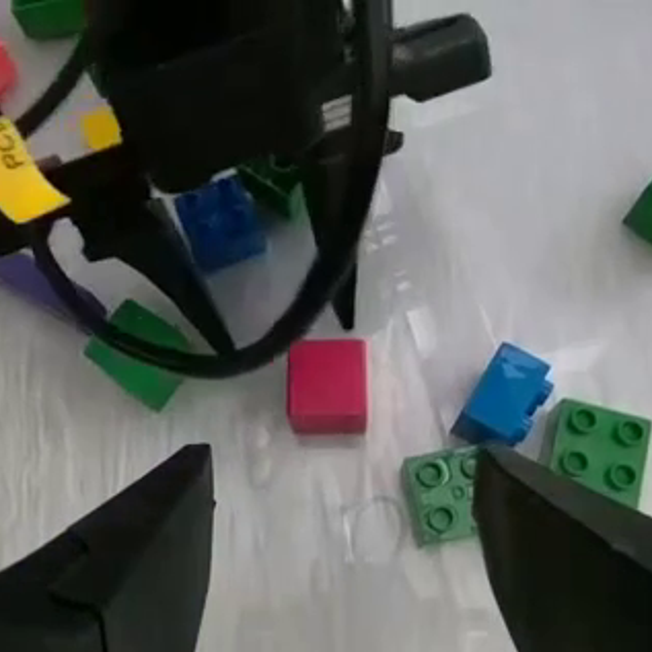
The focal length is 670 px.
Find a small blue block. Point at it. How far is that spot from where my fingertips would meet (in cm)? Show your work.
Where the fingertips would meet: at (338, 487), depth: about 10.9 cm
Small blue block: at (513, 389), depth: about 23.9 cm
Forward = object depth - fingertip depth = 23.9 - 10.9 = 13.0 cm
Right of the fingertips: about 7.5 cm
Down from the fingertips: about -1.3 cm
Total distance = sqrt(forward^2 + right^2 + down^2) = sqrt(13.0^2 + 7.5^2 + (-1.3)^2) = 15.1 cm
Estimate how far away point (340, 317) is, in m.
0.281
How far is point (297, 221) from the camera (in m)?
0.308
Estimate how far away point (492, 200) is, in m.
0.300
